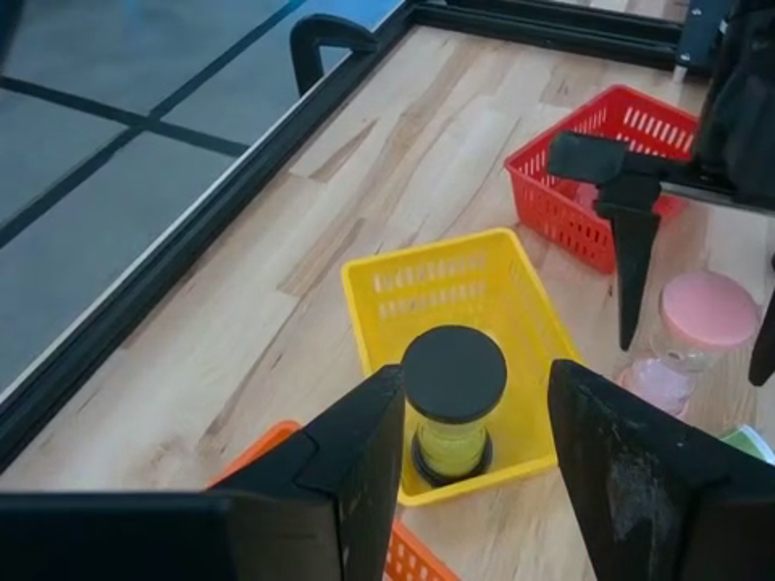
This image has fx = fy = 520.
To look directly at the pink hourglass at (695, 336), should a person facing the camera head-on turn left or right? left
With the gripper at the image centre, which of its sides is less likely to bump the pink hourglass at (695, 336), left or right? left
